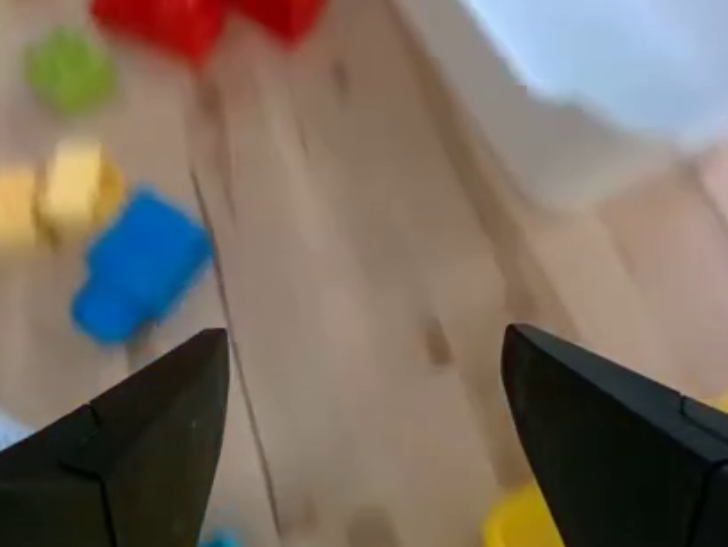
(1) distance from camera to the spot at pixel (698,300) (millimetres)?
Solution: 263 millimetres
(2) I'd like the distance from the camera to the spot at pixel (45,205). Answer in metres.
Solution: 0.226 metres
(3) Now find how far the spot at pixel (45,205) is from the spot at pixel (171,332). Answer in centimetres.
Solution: 7.3 centimetres
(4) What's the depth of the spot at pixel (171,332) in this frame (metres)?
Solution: 0.242 metres
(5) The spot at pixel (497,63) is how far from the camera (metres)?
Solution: 0.236 metres
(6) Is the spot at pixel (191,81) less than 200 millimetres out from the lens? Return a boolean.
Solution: false
